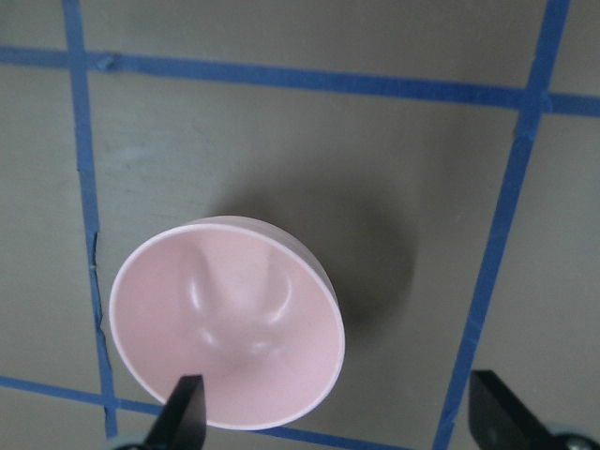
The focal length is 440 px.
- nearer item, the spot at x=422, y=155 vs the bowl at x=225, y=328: spot at x=422, y=155
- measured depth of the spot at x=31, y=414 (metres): 0.339
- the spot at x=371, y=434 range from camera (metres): 0.298
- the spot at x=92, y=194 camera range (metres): 0.262
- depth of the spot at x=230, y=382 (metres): 0.256
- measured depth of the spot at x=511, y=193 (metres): 0.227
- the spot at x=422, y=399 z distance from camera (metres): 0.281
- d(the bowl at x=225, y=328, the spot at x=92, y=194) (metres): 0.115
